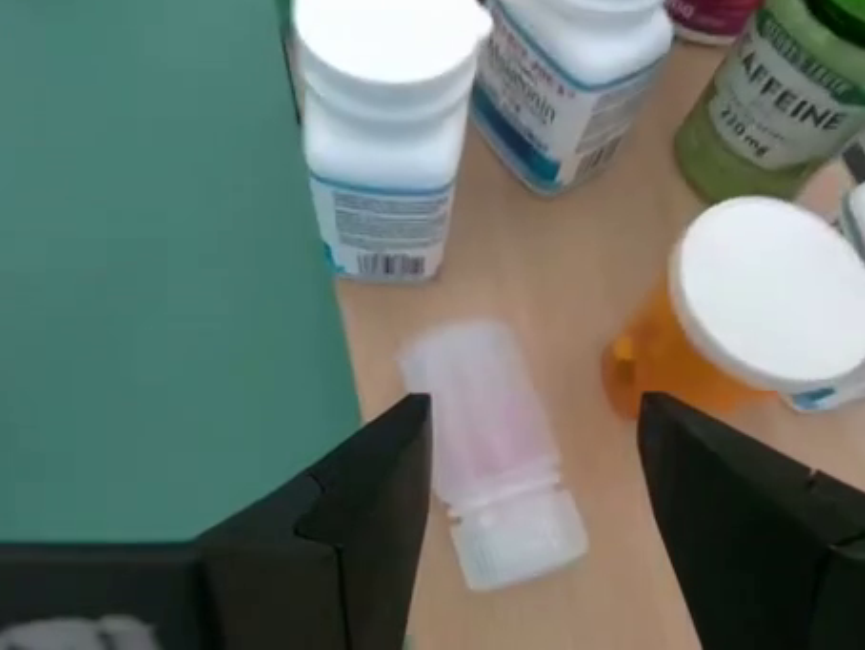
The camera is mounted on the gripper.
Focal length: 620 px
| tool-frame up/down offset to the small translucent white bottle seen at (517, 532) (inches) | down: 2.3 |
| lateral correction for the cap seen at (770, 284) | right |
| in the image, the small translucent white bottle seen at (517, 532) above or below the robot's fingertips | below |
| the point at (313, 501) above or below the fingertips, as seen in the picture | below |
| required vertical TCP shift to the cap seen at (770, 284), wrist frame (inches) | up: 0.6 |
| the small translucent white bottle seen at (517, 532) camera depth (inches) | 6.5 |
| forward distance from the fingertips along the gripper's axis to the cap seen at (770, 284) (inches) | 1.1 |
